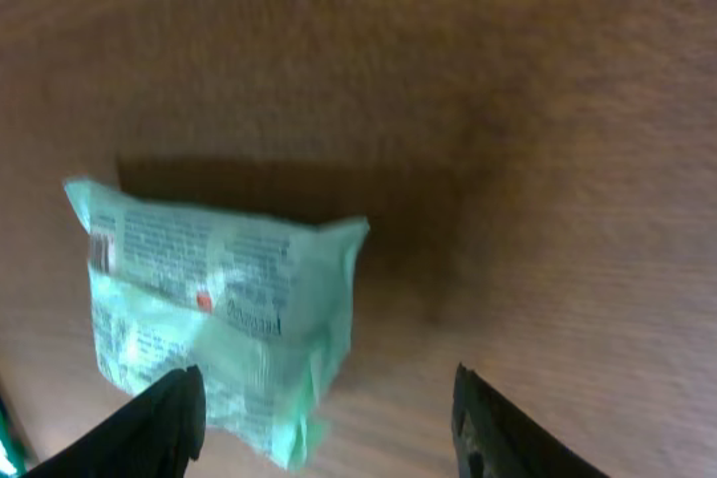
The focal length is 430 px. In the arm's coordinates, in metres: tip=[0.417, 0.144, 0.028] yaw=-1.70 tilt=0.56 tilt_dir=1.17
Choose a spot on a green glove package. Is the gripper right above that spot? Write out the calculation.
Green glove package: at (222, 286)
Going straight down, the gripper lands at: (356, 355)
Offset right in the picture ≈ -0.033 m
Offset up in the picture ≈ 0.016 m
Picture right, in the arm's axes = (cos(yaw), sin(yaw)) = (cos(-1.70), sin(-1.70)) = (-0.129, -0.992)
Picture up, in the arm's axes = (-sin(yaw), cos(yaw)) = (0.992, -0.129)
Move = offset right × picture right + offset up × picture up = -0.033 × (-0.129, -0.992) + 0.016 × (0.992, -0.129) = (0.020, 0.031) m
Target = tip + move = (0.417, 0.144) + (0.020, 0.031) = (0.437, 0.175) m
Length of the move = √(0.020² + 0.031²) = 0.037 m
Lined up (within 0.02 m)? 0.037 ≥ 0.02, so no
